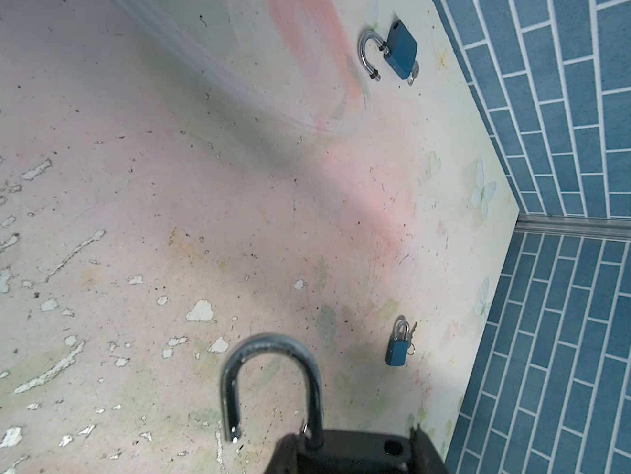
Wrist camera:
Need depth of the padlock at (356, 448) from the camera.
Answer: 0.081 m
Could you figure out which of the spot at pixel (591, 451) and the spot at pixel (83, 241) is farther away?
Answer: The spot at pixel (591, 451)
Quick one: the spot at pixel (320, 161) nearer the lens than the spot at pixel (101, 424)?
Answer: No
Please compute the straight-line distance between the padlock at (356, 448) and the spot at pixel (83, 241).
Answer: 0.225 m
